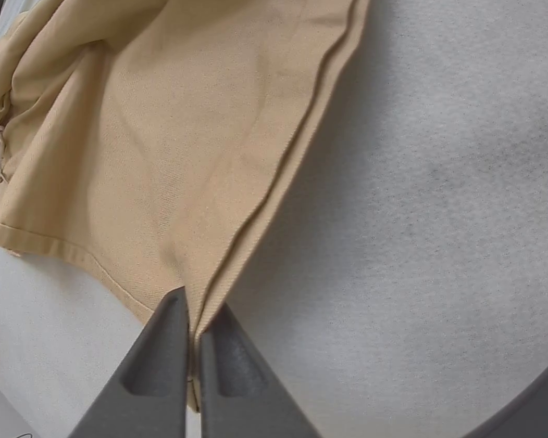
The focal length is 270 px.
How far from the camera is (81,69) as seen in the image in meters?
0.126

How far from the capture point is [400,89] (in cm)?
8.1

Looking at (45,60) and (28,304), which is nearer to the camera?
(45,60)

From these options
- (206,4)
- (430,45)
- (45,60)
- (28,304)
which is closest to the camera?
(430,45)

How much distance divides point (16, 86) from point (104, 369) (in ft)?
0.770

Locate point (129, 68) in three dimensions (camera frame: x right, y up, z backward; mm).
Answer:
(-77, 82, -118)

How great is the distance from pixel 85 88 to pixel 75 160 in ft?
0.163

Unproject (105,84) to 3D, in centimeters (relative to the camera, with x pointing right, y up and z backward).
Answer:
(-10.2, 8.1, -13.0)

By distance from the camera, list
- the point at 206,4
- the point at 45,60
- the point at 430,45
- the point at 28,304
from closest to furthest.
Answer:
the point at 430,45, the point at 206,4, the point at 45,60, the point at 28,304

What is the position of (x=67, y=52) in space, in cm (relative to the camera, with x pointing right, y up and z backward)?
(-13.5, 10.8, -12.1)

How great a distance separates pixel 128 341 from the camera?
13.0 cm

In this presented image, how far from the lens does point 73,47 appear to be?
11.9cm

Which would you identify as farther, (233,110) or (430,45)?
(233,110)

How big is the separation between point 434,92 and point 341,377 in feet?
0.309

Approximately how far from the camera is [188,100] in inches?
4.28

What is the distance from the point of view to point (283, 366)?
9.8cm

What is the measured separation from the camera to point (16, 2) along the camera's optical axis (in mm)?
373

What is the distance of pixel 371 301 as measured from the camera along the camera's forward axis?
0.087 metres

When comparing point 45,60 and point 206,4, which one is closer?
point 206,4

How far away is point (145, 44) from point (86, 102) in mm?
60

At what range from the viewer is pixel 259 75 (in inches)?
3.80

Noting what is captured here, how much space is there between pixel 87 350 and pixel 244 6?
0.725 ft

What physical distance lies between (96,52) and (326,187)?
164mm
